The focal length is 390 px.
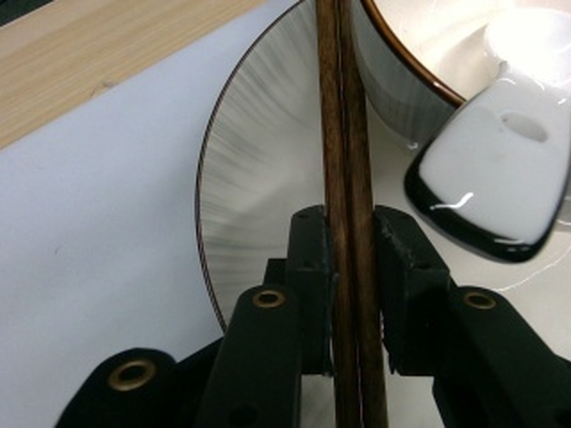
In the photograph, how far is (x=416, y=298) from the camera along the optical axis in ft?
0.23

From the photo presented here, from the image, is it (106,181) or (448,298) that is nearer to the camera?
(448,298)

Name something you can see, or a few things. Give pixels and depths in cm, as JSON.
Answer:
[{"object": "white ribbed saucer", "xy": [261, 179], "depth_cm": 12.9}, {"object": "white ceramic spoon", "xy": [495, 184], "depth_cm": 4.3}, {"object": "white brown-rimmed bowl", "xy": [438, 84], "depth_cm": 6.6}]

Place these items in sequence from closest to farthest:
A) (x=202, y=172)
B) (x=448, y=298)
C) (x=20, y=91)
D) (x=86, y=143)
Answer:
(x=448, y=298) → (x=202, y=172) → (x=86, y=143) → (x=20, y=91)

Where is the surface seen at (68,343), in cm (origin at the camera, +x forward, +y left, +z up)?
(13.4, 7.1, -4.3)

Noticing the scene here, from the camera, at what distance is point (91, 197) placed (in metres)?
0.15

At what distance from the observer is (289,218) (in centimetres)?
13.0

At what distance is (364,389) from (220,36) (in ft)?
0.51

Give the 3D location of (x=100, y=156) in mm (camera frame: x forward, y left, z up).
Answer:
(157, 72, 23)

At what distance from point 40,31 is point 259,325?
0.736ft

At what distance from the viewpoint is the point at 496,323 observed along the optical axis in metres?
0.06

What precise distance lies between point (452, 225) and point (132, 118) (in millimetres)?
149

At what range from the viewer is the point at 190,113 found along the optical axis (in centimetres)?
15.9

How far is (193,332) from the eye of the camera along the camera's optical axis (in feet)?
0.42

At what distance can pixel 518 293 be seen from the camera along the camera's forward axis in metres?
0.12

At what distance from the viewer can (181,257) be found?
0.455ft

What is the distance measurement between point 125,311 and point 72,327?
0.02 m

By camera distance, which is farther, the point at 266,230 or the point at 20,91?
the point at 20,91
